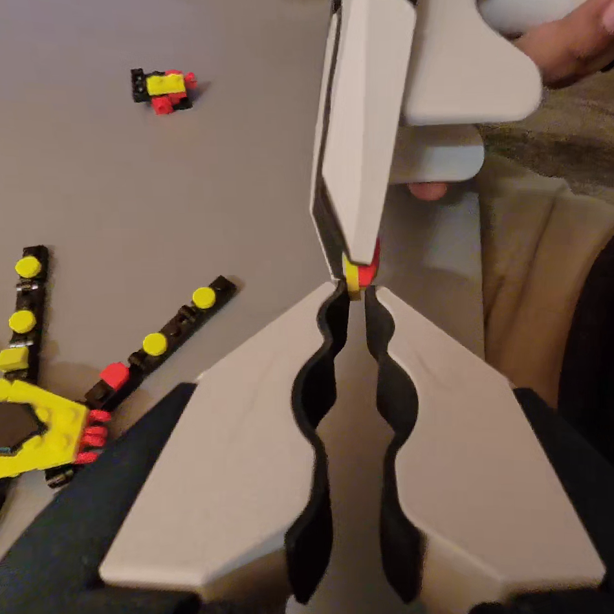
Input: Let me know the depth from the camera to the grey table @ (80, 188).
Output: 242mm
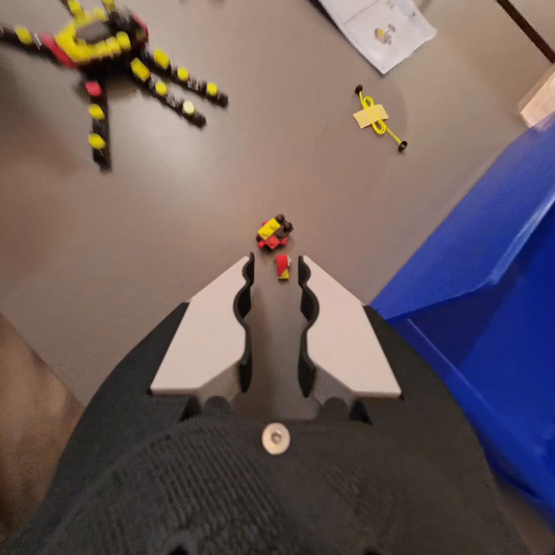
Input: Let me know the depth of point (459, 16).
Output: 267mm
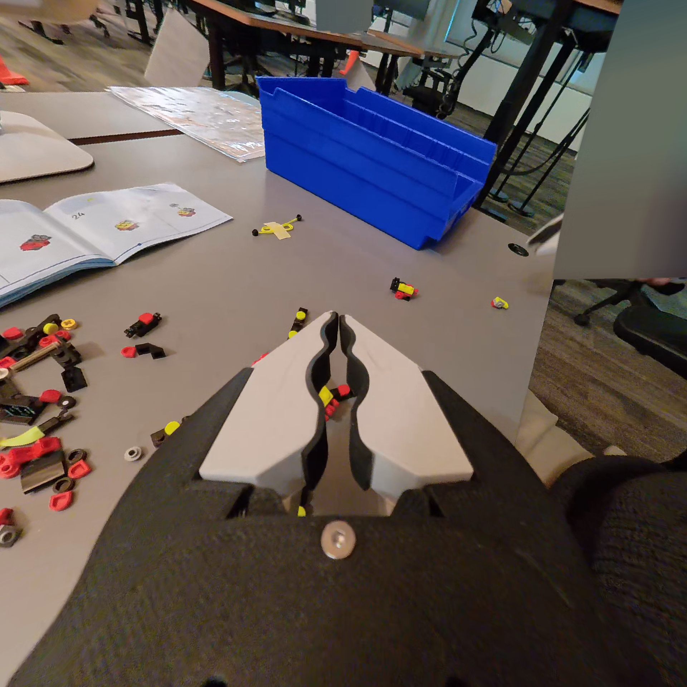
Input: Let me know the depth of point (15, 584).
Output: 124mm
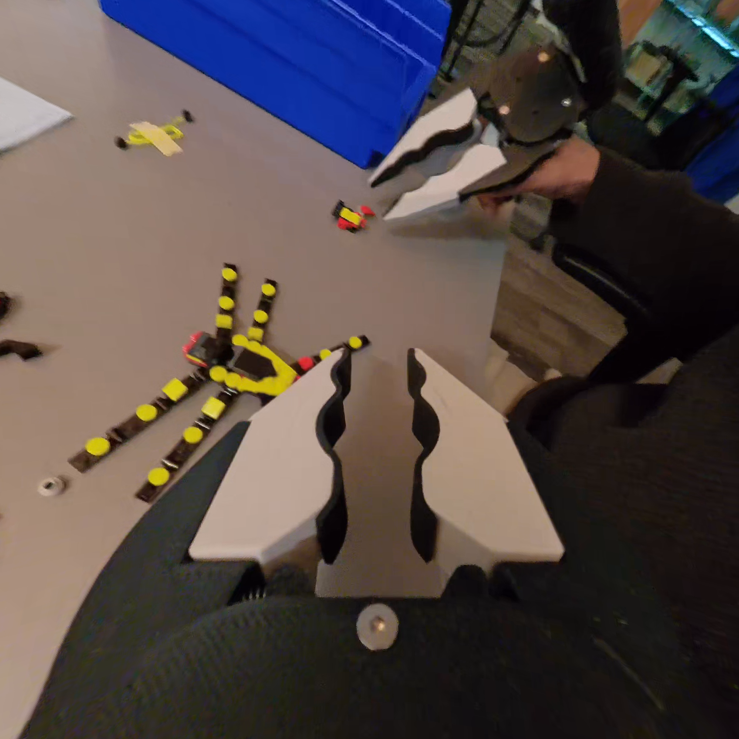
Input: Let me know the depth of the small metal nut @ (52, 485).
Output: 158mm
